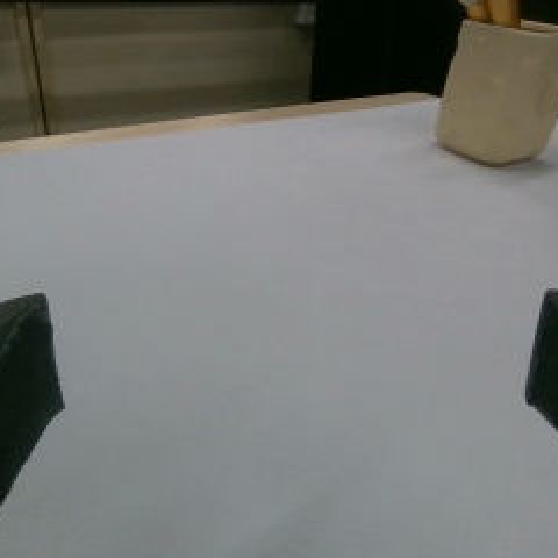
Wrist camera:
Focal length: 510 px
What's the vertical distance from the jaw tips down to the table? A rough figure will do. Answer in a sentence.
I'd estimate 9 cm.
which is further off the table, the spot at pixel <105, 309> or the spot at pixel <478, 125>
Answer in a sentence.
It's the spot at pixel <478, 125>.
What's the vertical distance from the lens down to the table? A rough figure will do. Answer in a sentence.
The camera is at 15 cm.
